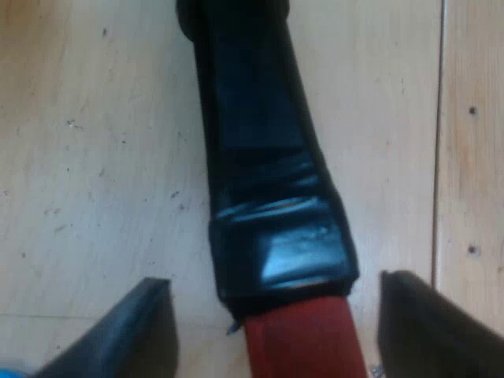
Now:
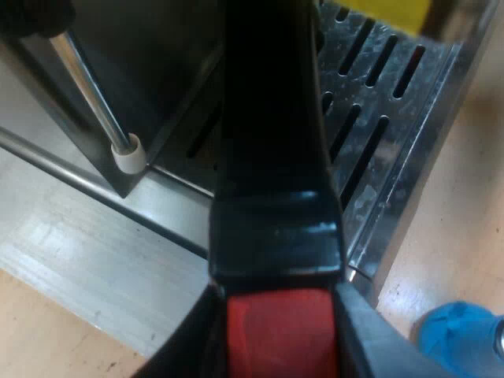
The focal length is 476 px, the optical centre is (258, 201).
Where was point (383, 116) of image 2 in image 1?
out of view
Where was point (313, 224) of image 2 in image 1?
moved
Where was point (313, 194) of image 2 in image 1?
moved
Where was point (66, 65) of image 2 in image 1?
out of view
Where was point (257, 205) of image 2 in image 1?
moved
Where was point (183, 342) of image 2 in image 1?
on the gripper
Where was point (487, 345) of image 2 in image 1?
out of view
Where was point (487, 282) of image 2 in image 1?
[15, 328]
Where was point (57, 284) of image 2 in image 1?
out of view
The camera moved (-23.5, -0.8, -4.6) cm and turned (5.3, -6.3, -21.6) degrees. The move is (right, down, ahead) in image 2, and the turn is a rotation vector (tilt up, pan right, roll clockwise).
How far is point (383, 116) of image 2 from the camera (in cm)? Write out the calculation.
Same point in image 1: out of view, so can't triangulate
Depth by eye: about 24.8 cm
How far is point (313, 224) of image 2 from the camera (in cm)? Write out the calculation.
Same point in image 1: it moved, so can't triangulate
Depth by eye: about 9.1 cm
